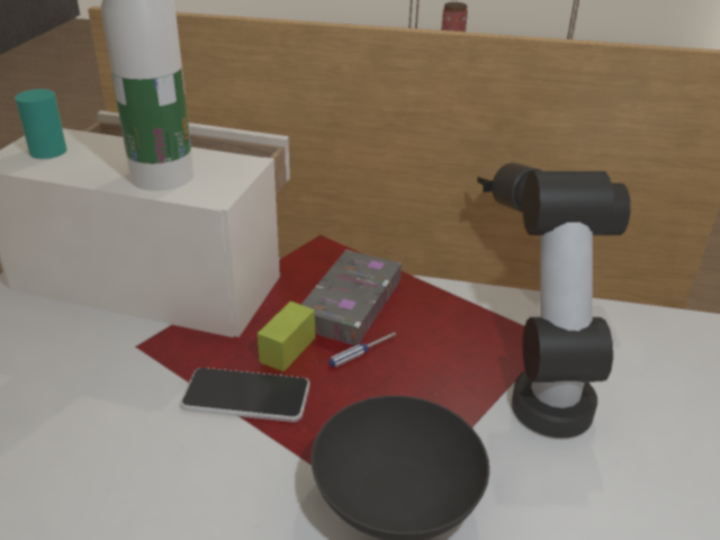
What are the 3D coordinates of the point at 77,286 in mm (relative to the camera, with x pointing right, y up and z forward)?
(-427, -25, 1086)

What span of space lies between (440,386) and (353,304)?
0.181m

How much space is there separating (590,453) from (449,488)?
0.190m

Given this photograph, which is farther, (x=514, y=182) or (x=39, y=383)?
(x=514, y=182)

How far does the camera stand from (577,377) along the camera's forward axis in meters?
0.863

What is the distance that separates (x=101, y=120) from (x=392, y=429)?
76.1 cm

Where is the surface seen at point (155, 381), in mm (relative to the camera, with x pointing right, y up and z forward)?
(-275, -151, 970)

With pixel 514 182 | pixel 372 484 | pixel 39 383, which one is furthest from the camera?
pixel 514 182

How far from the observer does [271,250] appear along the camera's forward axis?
1.123 m

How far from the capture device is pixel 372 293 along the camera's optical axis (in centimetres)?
109.0

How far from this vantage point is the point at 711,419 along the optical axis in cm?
93.9

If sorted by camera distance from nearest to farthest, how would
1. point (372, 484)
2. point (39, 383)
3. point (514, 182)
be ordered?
1. point (372, 484)
2. point (39, 383)
3. point (514, 182)

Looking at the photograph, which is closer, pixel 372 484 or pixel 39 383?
pixel 372 484

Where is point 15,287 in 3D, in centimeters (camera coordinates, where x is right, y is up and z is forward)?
(-54.1, -2.7, 112.7)

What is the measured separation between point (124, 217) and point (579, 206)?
0.594 metres

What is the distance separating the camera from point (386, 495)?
820 mm

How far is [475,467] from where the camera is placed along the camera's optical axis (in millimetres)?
813

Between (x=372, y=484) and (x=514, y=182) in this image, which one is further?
(x=514, y=182)

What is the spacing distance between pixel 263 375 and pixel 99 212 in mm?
319

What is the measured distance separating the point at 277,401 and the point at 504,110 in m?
0.690

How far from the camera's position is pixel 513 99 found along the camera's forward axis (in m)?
1.289

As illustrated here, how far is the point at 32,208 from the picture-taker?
3.363ft

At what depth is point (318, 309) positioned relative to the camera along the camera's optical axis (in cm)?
105.2
